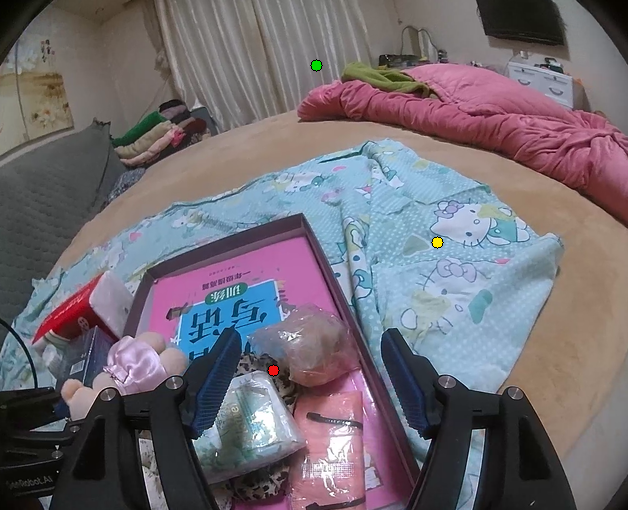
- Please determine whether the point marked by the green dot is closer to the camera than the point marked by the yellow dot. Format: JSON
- {"value": false}
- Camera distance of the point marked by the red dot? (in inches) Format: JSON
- {"value_in": 5.9}
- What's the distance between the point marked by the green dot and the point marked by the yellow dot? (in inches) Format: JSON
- {"value_in": 115.3}
